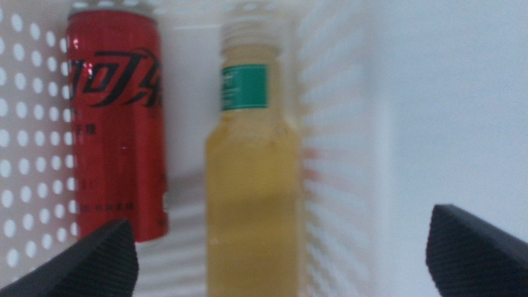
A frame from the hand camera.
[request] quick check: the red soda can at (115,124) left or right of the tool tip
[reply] left
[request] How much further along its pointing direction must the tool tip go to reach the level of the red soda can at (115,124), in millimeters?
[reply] 111
